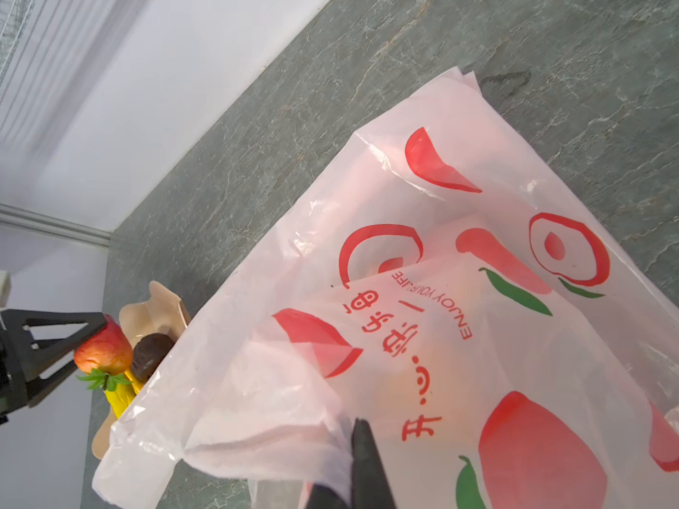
- From the strawberry located at 106,352, how far is the spot at 175,490? Tell me briefly.
- Going straight from the strawberry located at 106,352 to the spot at 175,490 covers 204 mm.
- Please verify whether the lens is less than 200 mm from the spot at 248,497. Yes or no?
- No.
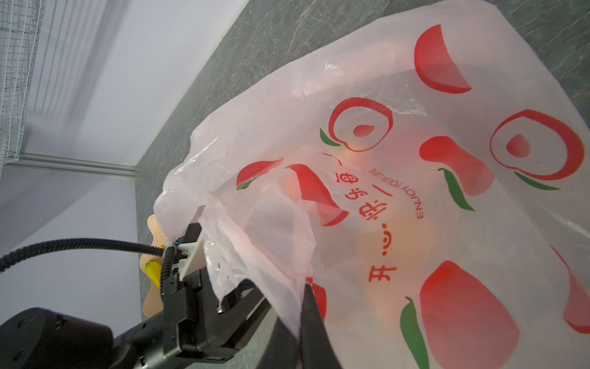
- From the spot at 266,338, how far is the spot at 136,347? Tell me briefly.
- Going straight from the spot at 266,338 to the spot at 136,347 covers 189 mm.
- Please verify whether the lens is less than 900 mm from the spot at 254,32. Yes or no?
- Yes.
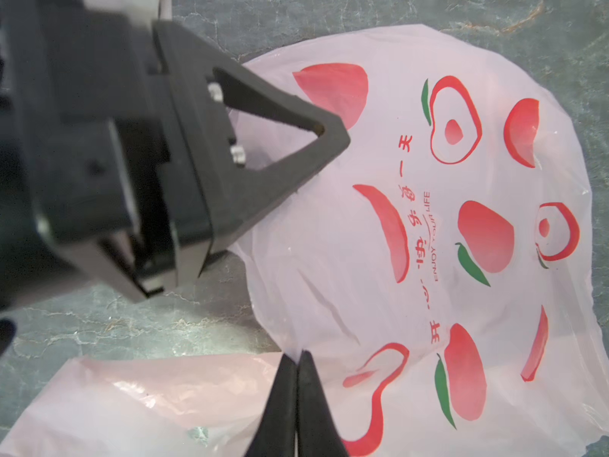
- From the plastic bag located at 459,237, how far is the spot at 520,219? Tell me briefly.
- Going straight from the plastic bag located at 459,237 to the spot at 520,219 covers 67 mm.
- Please verify whether the lens is less than 600 mm from the plastic bag located at 459,237. Yes or no?
- Yes.
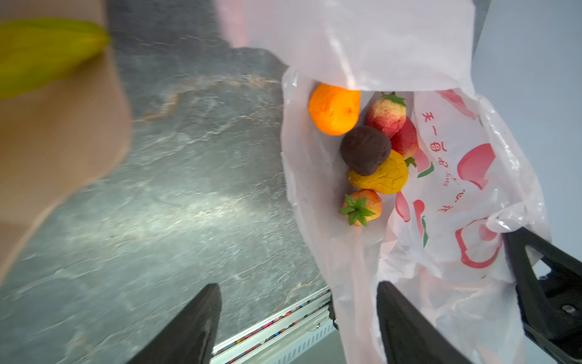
- From the spot at 197,74, how far is the orange fruit located at 334,109? Tell me briefly.
- Going straight from the spot at 197,74 to the orange fruit located at 334,109 covers 131 mm.
- Please verify whether the lens is less than 400 mm from the spot at 242,66. Yes or no?
- Yes.
